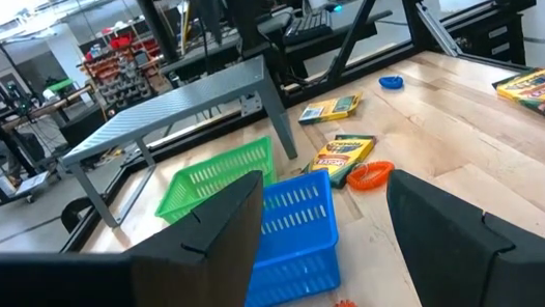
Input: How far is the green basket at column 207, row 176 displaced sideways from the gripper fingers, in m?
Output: 0.143 metres to the left
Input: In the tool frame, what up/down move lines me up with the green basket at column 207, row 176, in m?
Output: 0.186 metres down
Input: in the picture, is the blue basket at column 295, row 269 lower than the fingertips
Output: yes
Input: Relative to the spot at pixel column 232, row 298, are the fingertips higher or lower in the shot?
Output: higher
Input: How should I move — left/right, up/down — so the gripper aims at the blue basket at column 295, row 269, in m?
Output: 0.012 metres to the left; 0.144 metres down
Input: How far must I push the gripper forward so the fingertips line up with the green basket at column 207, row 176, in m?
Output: about 0.340 metres
